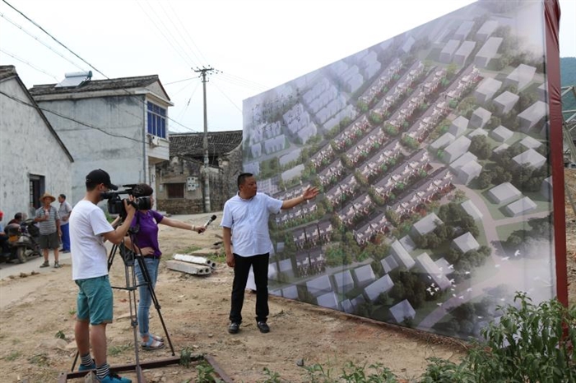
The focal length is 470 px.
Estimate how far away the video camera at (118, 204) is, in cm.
344.7
